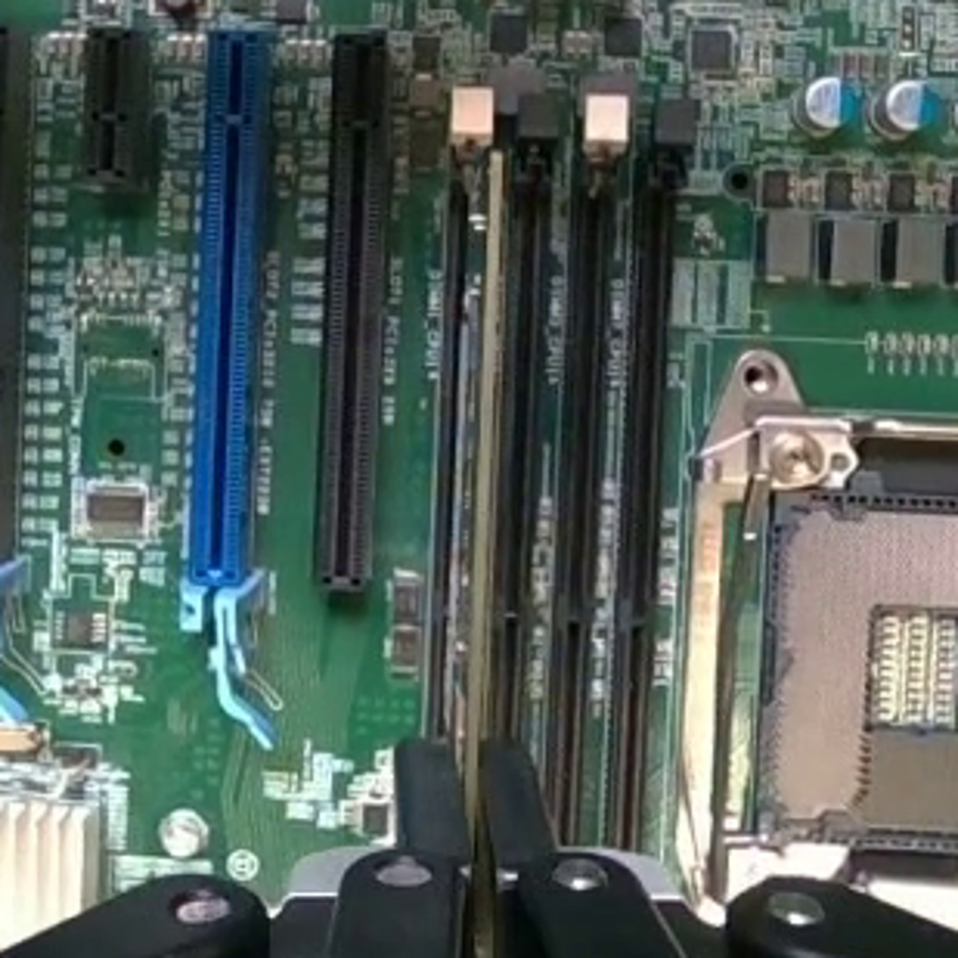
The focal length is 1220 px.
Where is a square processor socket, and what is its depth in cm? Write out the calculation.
Location: (916, 643)
Opposite edges: (909, 847), (927, 497)
Size in pixels = sqrt((927 - 909)**2 + (847 - 497)**2) = 350 px
True size ~ 5.8 cm
Depth = focal length * true size / size in pixels = 1220 * 5.8 / 350 = 20.2 cm
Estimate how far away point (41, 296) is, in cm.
21.0
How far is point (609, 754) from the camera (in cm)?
20.4
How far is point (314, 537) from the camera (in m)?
0.205
